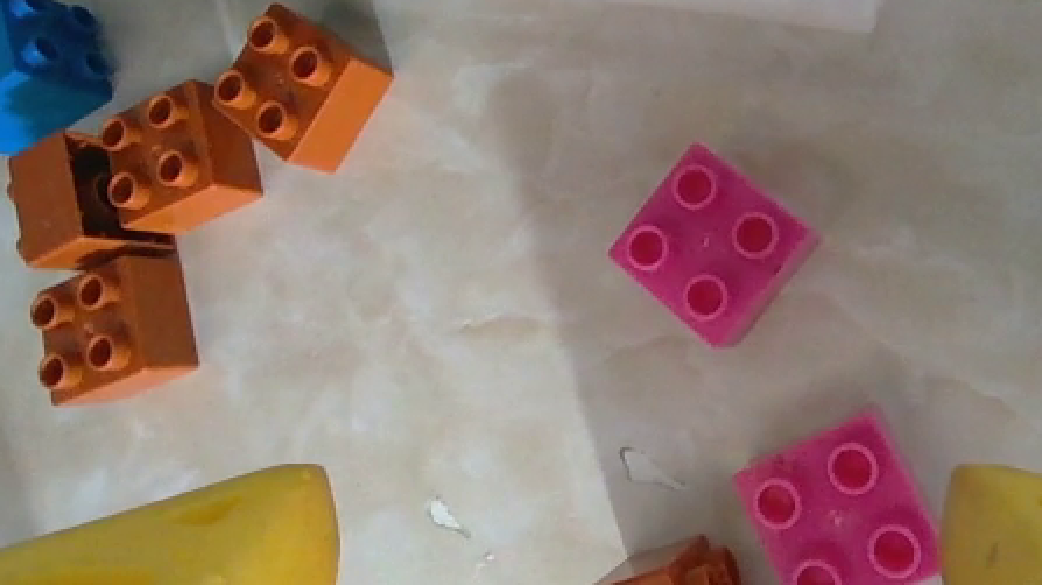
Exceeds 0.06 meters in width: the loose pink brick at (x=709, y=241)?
No.
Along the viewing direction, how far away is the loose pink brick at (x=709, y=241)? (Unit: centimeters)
Around 19.1 centimeters.
